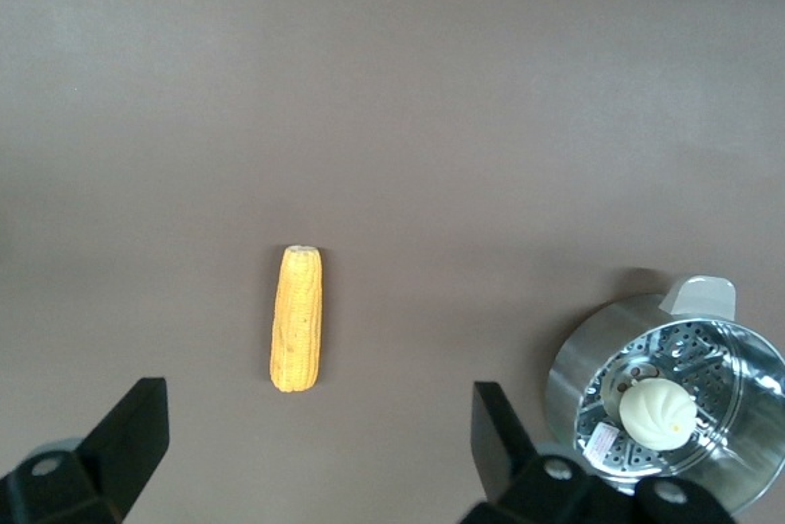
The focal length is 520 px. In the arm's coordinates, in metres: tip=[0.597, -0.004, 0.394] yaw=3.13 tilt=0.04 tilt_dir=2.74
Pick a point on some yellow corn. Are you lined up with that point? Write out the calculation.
Yellow corn: pixel (294, 362)
Spot straight below the gripper: (332, 211)
Gap right in the picture ≈ -0.040 m
Gap up in the picture ≈ -0.149 m
Picture right, in the arm's axes = (cos(yaw), sin(yaw)) = (cos(3.13), sin(3.13)) = (-1.000, 0.012)
Picture up, in the arm's axes = (-sin(yaw), cos(yaw)) = (-0.012, -1.000)
Move = gap right · picture right + gap up · picture up = -0.040 · (-1.000, 0.012) + (-0.149) · (-0.012, -1.000) = (0.042, 0.149) m
Goal = tip + move = (0.597, -0.004) + (0.042, 0.149) = (0.639, 0.145) m
Distance to move = √(0.042² + 0.149²) = 0.155 m
Lined up (within 0.02 m)? 0.155 ≥ 0.02, so no
